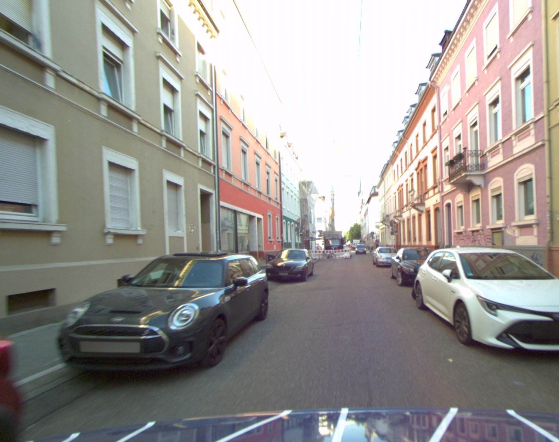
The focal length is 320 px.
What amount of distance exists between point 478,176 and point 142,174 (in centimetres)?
1250

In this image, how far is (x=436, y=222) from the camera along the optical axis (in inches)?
810

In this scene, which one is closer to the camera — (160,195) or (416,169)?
(160,195)

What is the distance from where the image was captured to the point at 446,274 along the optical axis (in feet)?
18.1

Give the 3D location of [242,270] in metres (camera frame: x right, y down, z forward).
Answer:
(-0.64, 0.97, 6.44)

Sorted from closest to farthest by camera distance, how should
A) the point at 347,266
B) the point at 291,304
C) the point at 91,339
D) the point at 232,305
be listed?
the point at 91,339, the point at 232,305, the point at 291,304, the point at 347,266

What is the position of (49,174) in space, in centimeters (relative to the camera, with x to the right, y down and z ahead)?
(-438, -86, 758)

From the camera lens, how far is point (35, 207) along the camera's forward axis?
24.4 feet

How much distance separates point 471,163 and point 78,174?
14825 millimetres

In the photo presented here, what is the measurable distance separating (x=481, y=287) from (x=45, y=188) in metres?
8.28

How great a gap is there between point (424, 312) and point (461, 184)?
10453 mm

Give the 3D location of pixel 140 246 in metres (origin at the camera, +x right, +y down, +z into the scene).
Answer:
(-3.75, 0.77, 10.10)

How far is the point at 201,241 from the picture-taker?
1371 cm

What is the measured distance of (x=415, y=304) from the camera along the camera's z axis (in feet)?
22.8

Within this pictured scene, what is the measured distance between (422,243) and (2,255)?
24.5 metres

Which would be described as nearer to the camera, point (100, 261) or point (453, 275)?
point (453, 275)

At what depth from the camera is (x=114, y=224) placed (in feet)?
31.1

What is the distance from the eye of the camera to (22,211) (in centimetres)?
720

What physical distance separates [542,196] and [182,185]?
12021 millimetres

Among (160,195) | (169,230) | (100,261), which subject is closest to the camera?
(100,261)

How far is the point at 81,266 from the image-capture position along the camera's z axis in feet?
26.6

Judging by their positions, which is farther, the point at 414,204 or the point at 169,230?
the point at 414,204

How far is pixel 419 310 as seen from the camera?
6.65 meters
